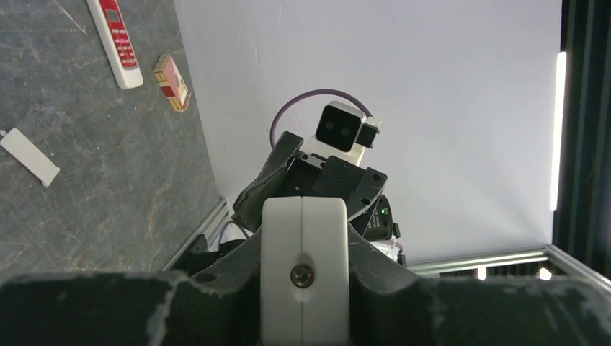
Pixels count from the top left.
Camera-to-spot at [22, 33] range, in cm? A rough figure will do. Answer in JSON. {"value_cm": 33}
Let me know the depth of the spot at [570, 244]. Give it in cm. A rough figure will do. Answer in JSON. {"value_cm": 236}
What's the range from the camera to the spot at [410, 133], in cm? A rough figure will do. Answer in JSON. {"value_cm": 83}
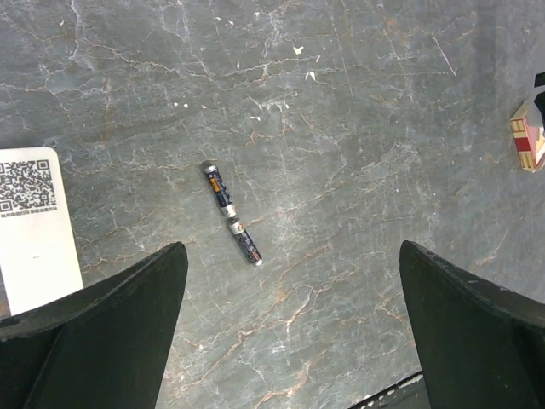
Camera-to-spot at [48, 319] range, in cm? A rough figure will do. Answer in JSON. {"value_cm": 8}
Let me know the depth of the spot at [207, 196]. Give it in cm. A rough figure will do. Answer in JSON. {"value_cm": 28}
What's the range from the camera to the spot at [103, 331], in cm? A rough figure will do. Answer in JSON. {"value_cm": 9}
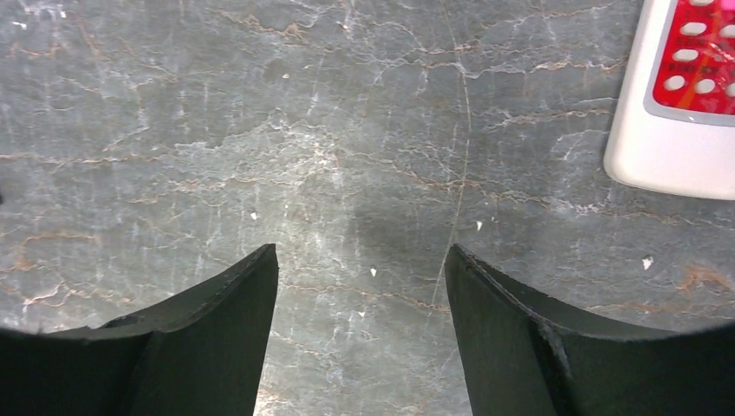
Camera-to-spot at [608, 99] range, in cm? A rough figure will do. Answer in JSON. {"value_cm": 16}
Let me know the depth of the spot at [166, 109]. Give it in cm. A rough figure will do. Answer in JSON. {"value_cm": 21}
What's the range from the camera to the spot at [513, 87], in cm? A rough figure will do. Answer in JSON. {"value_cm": 17}
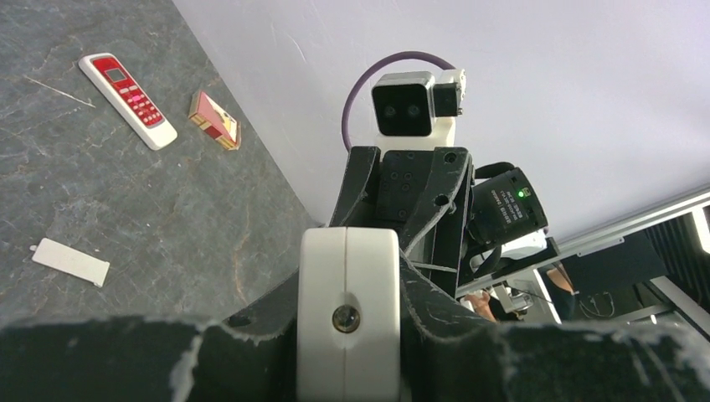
Camera-to-spot at [411, 37] range, in cm? A rough figure will do. Answer in JSON. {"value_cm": 71}
Let me know the depth of the spot at [466, 134]. Give it in cm. A rough figure will do. Answer in JSON. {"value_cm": 77}
What's the range from the camera to the spot at [216, 255], in cm? A rough figure will do. Answer in JSON. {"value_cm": 51}
